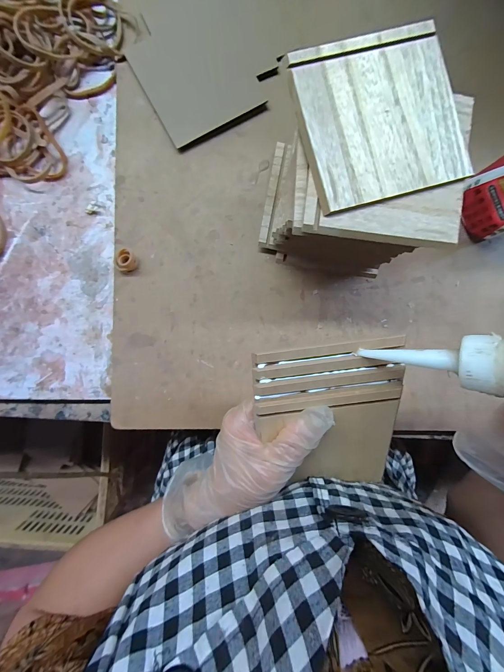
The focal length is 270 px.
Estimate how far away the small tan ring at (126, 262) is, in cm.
27.3
